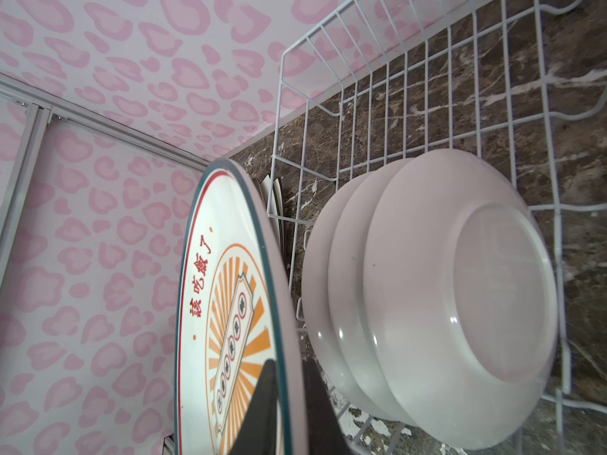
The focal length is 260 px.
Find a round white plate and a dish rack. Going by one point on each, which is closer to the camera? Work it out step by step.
Round white plate: pixel (232, 288), depth: about 15.7 cm
Dish rack: pixel (371, 84), depth: about 40.4 cm
Depths: 15.7 < 40.4
Closer: round white plate
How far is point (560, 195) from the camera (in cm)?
23.2
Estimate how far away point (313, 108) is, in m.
0.497
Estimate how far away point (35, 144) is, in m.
0.543
